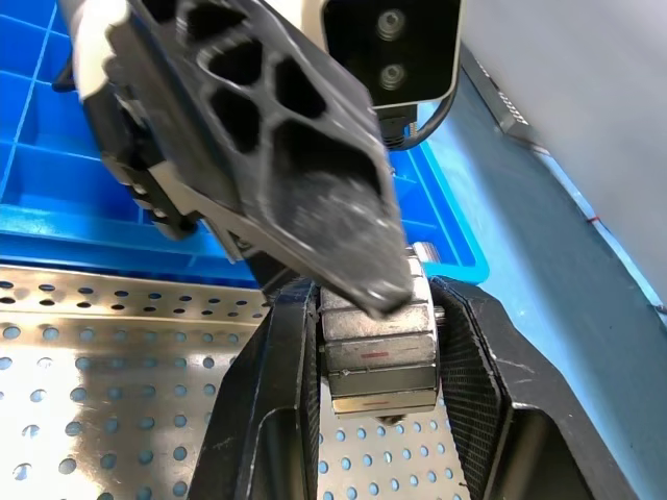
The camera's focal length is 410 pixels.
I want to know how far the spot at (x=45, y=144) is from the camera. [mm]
241 mm
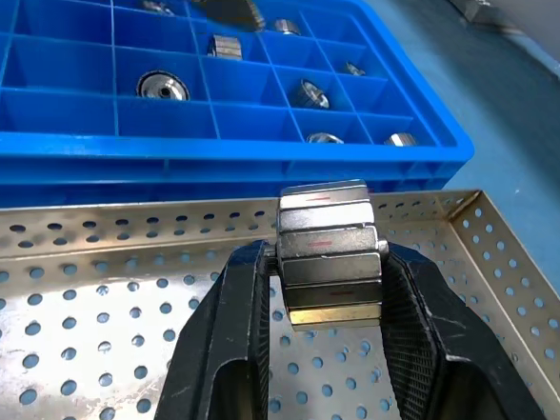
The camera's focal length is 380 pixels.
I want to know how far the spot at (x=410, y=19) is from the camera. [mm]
548 mm
